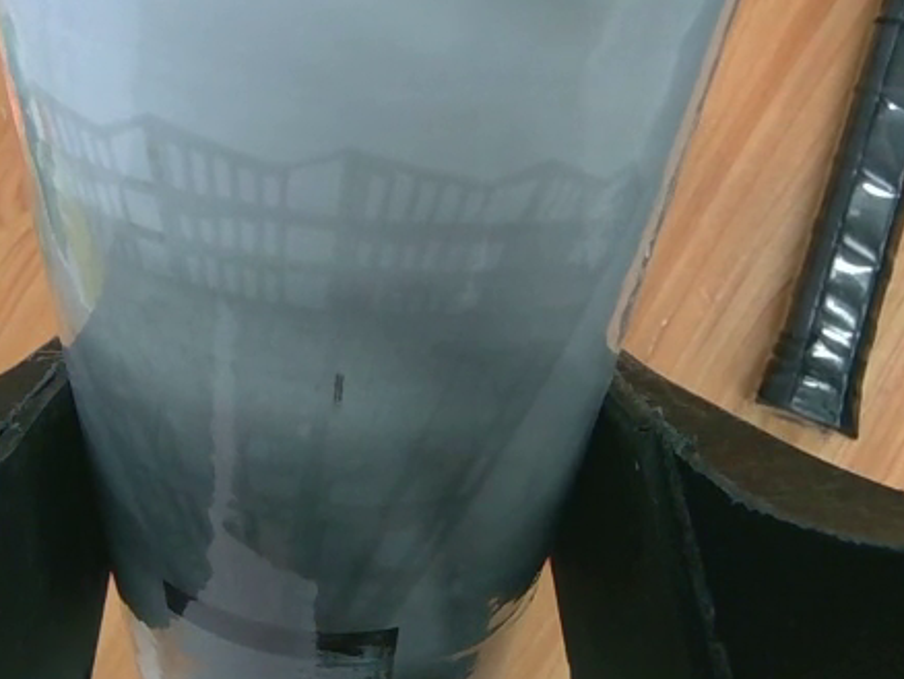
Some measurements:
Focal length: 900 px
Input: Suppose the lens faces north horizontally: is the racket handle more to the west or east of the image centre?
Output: east
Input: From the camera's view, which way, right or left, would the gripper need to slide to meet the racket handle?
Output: right
